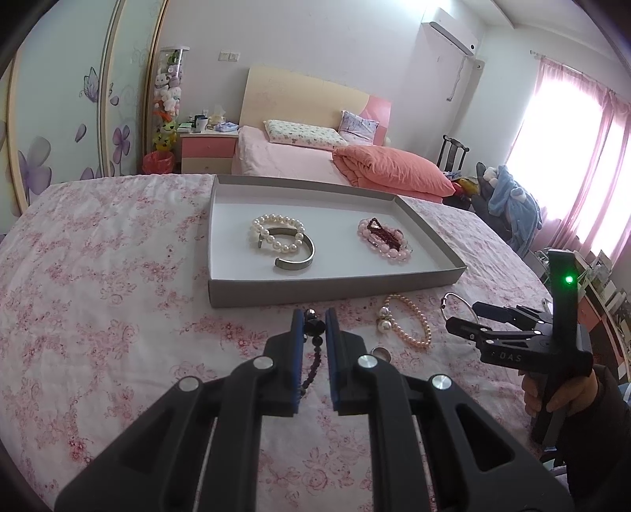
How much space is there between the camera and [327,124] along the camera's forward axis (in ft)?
6.786

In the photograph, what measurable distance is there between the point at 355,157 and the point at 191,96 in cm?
152.6

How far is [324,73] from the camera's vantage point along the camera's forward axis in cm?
177.2

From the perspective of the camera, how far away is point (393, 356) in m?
0.202

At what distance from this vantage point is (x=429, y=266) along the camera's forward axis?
33.4 centimetres

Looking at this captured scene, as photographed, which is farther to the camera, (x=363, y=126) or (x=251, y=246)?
(x=363, y=126)

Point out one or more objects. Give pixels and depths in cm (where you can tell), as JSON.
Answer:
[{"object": "grey tray", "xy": [335, 286], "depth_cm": 21.9}, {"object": "black bead bracelet", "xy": [313, 346]}]

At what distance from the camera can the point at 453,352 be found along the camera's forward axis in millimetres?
219

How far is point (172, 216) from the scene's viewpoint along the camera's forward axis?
0.273 meters

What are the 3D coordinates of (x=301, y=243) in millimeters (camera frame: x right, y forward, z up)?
(-16, 279, 15)

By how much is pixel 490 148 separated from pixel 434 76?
3.541ft

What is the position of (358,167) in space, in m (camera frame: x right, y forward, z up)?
(0.259, 1.355, 0.533)

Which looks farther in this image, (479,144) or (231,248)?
(479,144)

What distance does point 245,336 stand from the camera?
18.3 centimetres

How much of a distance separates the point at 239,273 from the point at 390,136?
2.780 m

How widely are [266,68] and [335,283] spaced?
7.047ft

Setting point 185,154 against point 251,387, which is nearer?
point 251,387

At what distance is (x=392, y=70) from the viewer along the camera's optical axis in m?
1.881
